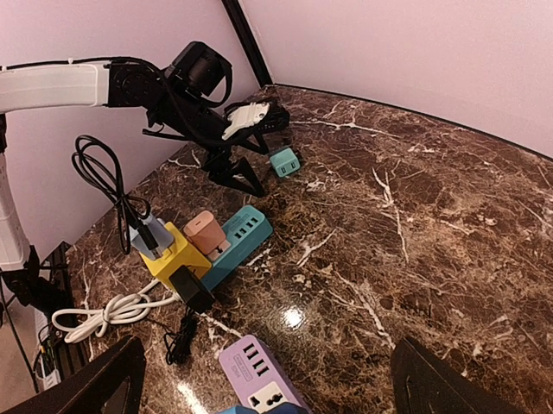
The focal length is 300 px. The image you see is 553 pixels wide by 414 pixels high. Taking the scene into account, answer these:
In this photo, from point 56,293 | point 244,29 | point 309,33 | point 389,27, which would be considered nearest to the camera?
point 389,27

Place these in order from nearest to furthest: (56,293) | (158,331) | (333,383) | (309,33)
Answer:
(333,383), (158,331), (56,293), (309,33)

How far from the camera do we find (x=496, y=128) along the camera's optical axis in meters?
0.395

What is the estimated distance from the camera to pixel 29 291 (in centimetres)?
40.0

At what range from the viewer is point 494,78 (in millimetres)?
340

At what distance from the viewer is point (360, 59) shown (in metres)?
0.534

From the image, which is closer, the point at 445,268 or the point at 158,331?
the point at 445,268

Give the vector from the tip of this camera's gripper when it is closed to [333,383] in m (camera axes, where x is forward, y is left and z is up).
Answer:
(0.164, -0.066, -0.125)

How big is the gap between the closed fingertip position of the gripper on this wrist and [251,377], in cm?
20.6

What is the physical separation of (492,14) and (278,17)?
0.483m

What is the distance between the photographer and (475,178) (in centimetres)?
34.9

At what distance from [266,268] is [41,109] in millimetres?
595

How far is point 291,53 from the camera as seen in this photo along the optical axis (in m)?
0.672

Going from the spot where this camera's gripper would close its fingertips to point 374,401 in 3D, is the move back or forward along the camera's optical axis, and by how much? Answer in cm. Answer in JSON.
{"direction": "forward", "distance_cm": 13.7}

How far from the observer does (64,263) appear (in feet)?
1.854

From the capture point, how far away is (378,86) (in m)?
0.551

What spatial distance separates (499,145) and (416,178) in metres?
0.168

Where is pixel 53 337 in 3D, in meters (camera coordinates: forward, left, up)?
(0.416, 0.403, -0.243)

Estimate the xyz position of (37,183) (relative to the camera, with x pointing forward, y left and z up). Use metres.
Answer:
(0.555, 0.548, 0.059)

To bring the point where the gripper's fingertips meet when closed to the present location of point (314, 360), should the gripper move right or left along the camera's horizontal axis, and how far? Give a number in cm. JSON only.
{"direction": "right", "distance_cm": 4.9}

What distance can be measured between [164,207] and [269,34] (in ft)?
1.666

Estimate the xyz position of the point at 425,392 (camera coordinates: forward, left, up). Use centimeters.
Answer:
(6.9, -4.8, -5.6)

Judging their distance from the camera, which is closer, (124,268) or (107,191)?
(107,191)

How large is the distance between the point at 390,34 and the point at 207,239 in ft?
1.529

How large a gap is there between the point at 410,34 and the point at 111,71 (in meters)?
0.469

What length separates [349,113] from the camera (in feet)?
1.815

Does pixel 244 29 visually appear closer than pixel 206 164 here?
No
